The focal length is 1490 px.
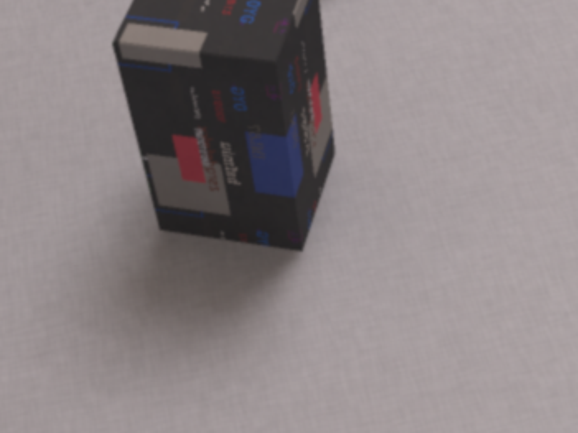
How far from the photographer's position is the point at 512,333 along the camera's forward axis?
27.59 inches

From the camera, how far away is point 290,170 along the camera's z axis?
699 mm

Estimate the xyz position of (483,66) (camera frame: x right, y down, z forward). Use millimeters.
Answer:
(107, -82, 819)

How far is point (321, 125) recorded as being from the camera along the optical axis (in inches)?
29.42

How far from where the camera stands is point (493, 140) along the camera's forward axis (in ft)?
2.567

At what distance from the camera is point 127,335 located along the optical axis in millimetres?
722

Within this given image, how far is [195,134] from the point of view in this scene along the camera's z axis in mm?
698

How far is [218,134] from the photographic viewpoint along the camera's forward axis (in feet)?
2.274

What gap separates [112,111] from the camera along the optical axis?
823 millimetres

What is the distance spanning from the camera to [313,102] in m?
0.724
